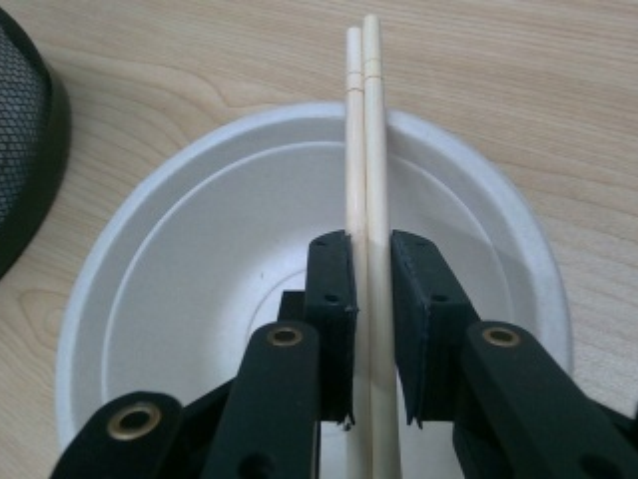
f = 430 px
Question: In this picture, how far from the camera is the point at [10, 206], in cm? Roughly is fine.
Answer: 20 cm

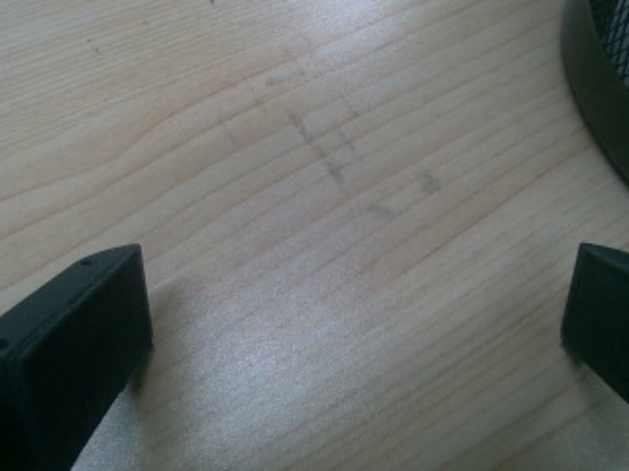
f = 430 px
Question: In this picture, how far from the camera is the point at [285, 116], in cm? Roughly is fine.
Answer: 14 cm

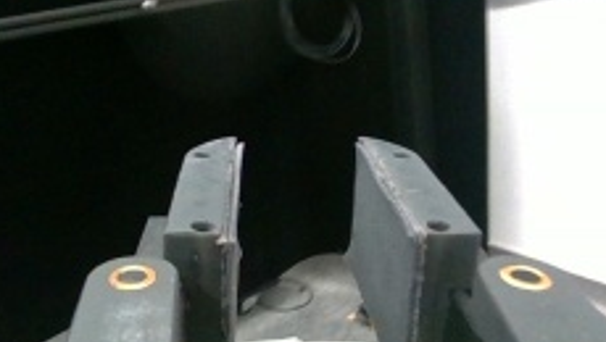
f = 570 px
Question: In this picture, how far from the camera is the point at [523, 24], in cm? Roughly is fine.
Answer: 163 cm

